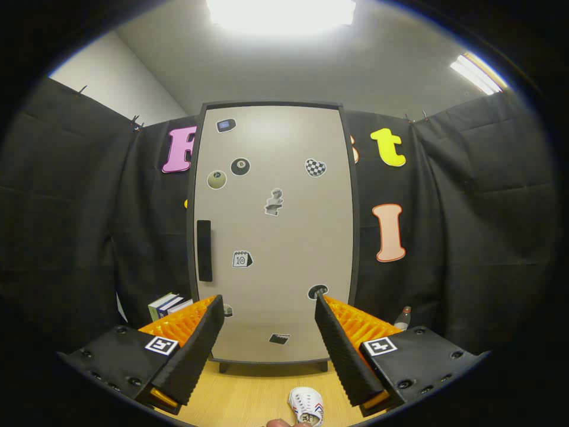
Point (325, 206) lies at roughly 40.0 centimetres from the camera.
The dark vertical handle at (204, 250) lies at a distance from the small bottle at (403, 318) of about 91.6 centimetres.
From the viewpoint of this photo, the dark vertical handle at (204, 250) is 34.9 centimetres away.
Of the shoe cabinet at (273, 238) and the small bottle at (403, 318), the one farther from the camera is the small bottle.
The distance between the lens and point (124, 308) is 68.6 centimetres.
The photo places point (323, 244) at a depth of 39.4 centimetres.
